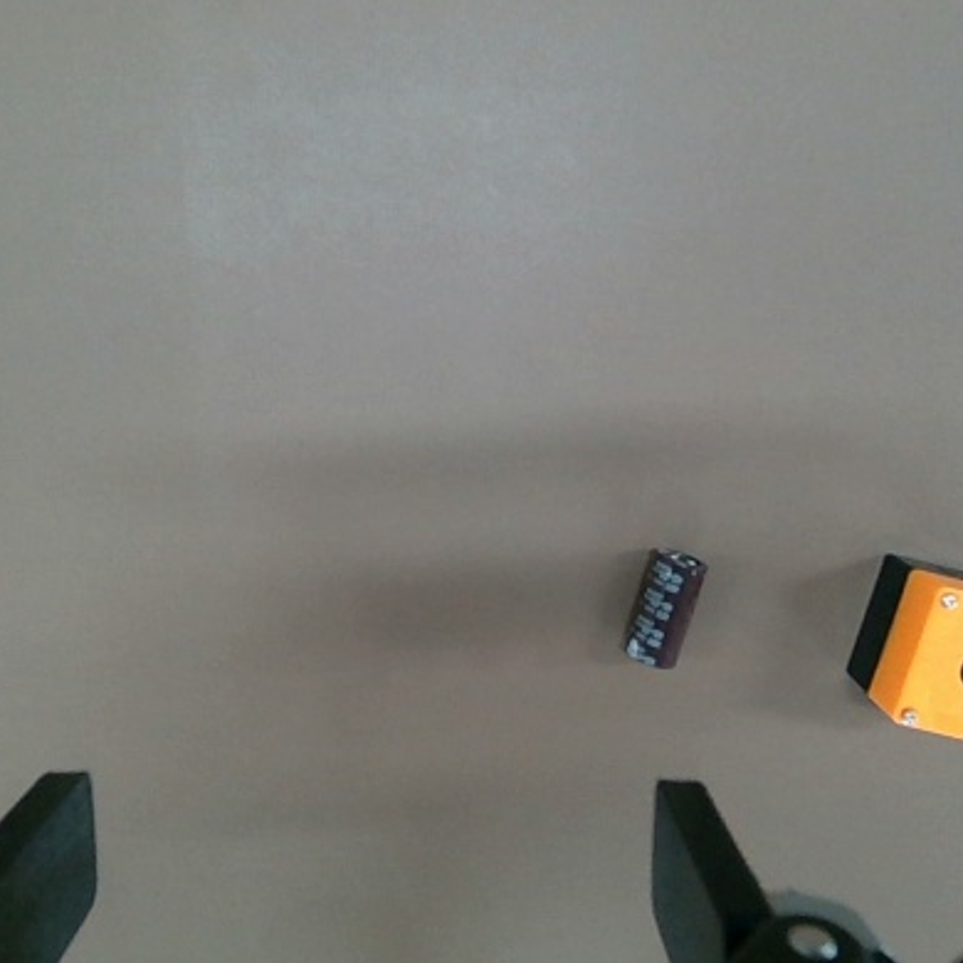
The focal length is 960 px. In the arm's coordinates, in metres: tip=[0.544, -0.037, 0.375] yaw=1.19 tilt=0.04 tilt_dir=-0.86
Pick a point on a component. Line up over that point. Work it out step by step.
Component: at (959, 650)
Where the gripper would land: (431, 461)
Gap right in the picture: about 0.273 m
Gap up in the picture: about -0.094 m
Picture right, in the arm's axes = (cos(yaw), sin(yaw)) = (cos(1.19), sin(1.19)) = (0.372, 0.928)
Picture up, in the arm's axes = (-sin(yaw), cos(yaw)) = (-0.928, 0.372)
Move = gap right * picture right + gap up * picture up = 0.273 * (0.372, 0.928) + (-0.094) * (-0.928, 0.372) = (0.189, 0.218) m
Goal = tip + move = (0.544, -0.037) + (0.189, 0.218) = (0.733, 0.181) m
Distance to move = sqrt(0.189^2 + 0.218^2) = 0.289 m
Already lined up (within 0.02 m)? 0.289 >= 0.02, so no
